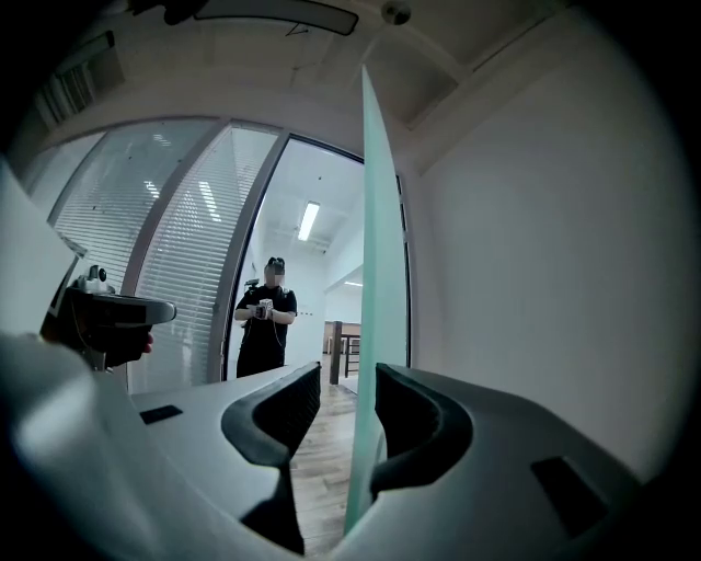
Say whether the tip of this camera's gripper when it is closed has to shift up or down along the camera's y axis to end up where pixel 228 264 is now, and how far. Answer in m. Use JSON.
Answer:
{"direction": "up", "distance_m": 0.114}

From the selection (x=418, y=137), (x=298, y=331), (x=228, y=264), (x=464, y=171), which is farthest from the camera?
(x=298, y=331)

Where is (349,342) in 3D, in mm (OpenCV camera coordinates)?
(74, 1286, 3253)

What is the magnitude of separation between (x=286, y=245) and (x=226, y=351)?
403.8 cm

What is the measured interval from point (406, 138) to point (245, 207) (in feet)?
6.303

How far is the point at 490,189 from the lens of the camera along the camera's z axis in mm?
716

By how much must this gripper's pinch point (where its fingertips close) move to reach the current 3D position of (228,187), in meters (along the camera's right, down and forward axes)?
(-0.564, -0.498, 0.529)

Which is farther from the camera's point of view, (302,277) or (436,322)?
(302,277)

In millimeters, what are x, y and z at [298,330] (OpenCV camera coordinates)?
(-1198, 1269, 3943)

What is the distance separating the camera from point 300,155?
7.304ft

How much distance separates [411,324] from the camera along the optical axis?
851 mm

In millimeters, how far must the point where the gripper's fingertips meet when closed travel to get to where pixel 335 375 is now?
3386

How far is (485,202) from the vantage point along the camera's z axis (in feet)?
2.456

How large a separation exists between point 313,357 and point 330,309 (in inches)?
51.98

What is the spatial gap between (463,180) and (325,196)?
8.590ft

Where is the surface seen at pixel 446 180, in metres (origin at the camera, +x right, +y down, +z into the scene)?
(0.759, -0.756, 1.025)

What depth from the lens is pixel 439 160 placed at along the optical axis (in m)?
1.088

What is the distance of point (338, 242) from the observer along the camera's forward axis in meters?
3.759

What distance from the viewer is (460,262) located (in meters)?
0.892

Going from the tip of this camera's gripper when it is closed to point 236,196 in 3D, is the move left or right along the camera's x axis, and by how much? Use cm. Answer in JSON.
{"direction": "left", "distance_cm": 51.3}

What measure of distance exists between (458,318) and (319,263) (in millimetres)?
3962

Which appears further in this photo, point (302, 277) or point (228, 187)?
point (302, 277)

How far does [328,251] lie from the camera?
4507 mm

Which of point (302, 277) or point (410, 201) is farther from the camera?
point (302, 277)

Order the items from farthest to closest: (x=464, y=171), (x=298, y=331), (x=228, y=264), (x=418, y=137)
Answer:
(x=298, y=331) → (x=418, y=137) → (x=464, y=171) → (x=228, y=264)

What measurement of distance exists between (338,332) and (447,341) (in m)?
2.469

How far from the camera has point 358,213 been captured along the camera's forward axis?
2.981 meters
